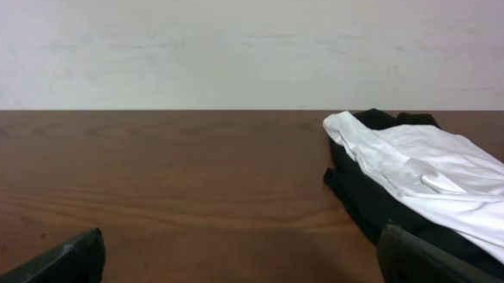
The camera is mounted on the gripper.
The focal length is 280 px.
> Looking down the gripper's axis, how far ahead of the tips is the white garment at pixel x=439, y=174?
The white garment at pixel x=439, y=174 is 22.6cm ahead.
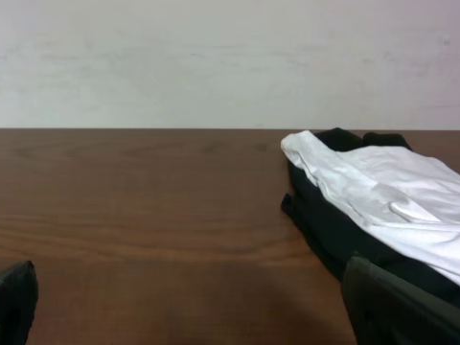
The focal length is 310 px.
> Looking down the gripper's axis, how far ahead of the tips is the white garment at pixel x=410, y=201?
The white garment at pixel x=410, y=201 is 22.7cm ahead.
